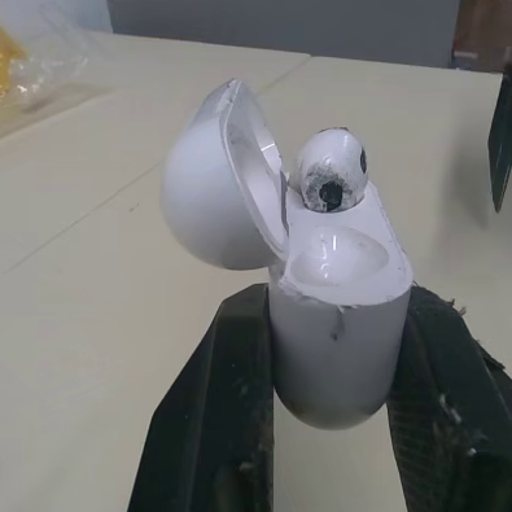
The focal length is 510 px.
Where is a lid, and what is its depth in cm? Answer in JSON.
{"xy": [224, 182], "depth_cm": 6.6}
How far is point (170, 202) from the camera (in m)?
0.070
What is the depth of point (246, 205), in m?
0.068
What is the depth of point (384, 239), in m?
0.075
